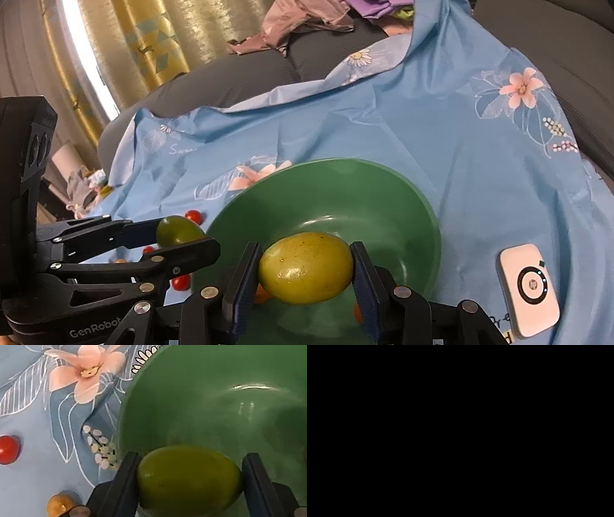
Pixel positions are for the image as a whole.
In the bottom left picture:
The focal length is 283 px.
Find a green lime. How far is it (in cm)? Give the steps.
Position in the image: (189, 483)
Opposite edges: (137, 487), (241, 480)
Apparent span = sqrt((241 - 137)^2 + (487 - 480)^2) = 104 px
True span: about 3.9 cm
Distance from the camera = focal length * true span / apparent span = 283 * 3.9 / 104 = 10.6 cm
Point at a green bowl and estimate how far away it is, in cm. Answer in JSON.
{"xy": [241, 374], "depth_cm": 26.8}
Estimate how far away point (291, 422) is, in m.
0.256
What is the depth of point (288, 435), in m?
0.249
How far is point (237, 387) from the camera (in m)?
0.270
